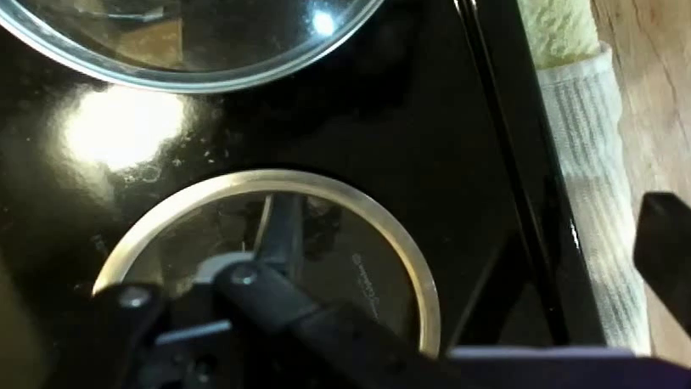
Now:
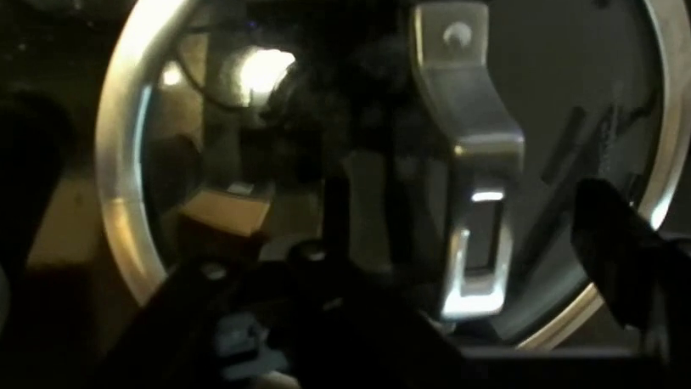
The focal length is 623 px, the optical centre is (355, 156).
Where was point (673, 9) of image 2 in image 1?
[374, 213]
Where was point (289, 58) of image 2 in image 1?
hidden
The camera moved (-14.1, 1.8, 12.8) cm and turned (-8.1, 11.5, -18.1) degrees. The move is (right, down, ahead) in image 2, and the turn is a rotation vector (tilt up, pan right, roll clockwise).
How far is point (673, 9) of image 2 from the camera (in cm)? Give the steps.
Same point in image 1: (374, 213)
Lens distortion: small
With the camera's turn undone = (374, 213) rotated by (8.1, -11.5, 18.1) degrees = (245, 109)
Disparity in x = 245 - 673 = -428 px
Pixels from centre = 245 - 355 = -110 px
Depth = (focal length * move right - pixels from centre * move ahead) / disparity = (623 * (-14.1) - (-110) * 12.8) / (-428) = (-8784.3 - (-1408)) / (-428) = -7376.3 / (-428) = 17.2 cm
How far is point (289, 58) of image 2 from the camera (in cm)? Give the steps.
Same point in image 1: hidden, so can't triangulate
Depth: about 16.3 cm
